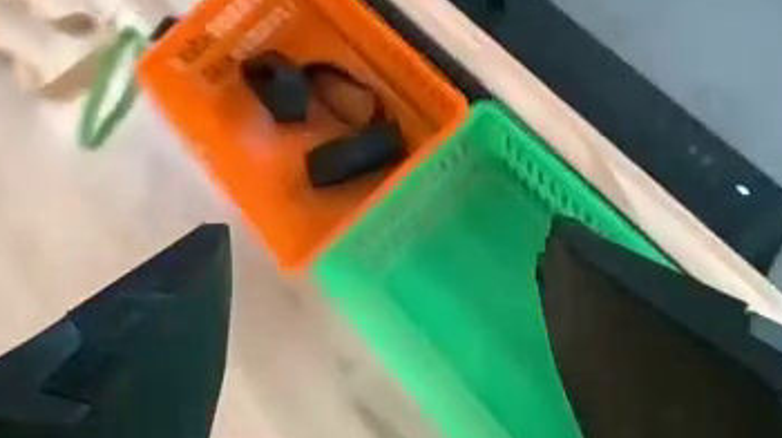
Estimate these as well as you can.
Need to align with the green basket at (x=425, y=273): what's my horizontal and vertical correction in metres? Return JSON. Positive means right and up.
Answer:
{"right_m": 0.039, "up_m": -0.142}
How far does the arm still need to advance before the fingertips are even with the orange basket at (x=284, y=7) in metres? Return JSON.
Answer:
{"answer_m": 0.329}
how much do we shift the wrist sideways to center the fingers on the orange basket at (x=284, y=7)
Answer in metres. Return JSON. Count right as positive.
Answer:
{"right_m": -0.036}
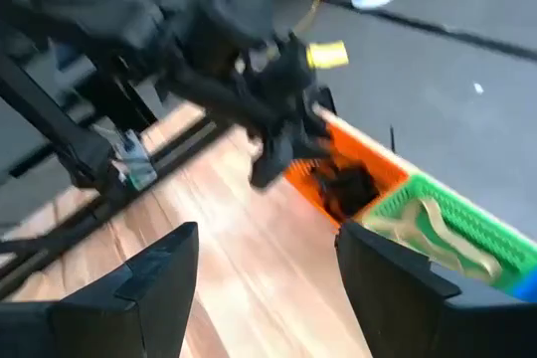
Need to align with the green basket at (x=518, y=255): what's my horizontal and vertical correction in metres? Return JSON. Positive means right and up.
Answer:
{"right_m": 0.270, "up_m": -0.129}
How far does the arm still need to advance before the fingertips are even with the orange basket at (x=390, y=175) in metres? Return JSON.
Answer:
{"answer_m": 0.307}
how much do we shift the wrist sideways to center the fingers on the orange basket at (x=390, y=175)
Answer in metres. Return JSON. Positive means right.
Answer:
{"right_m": 0.186}
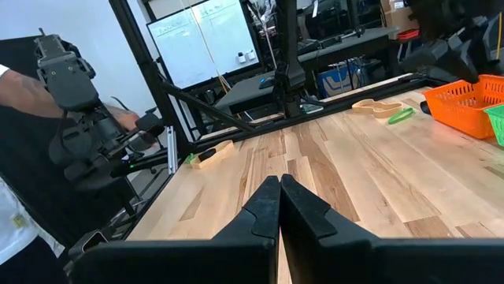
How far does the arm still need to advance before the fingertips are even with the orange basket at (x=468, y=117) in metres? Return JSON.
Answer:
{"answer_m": 0.291}
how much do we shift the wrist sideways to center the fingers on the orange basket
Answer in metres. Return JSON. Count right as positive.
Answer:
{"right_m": 0.319}
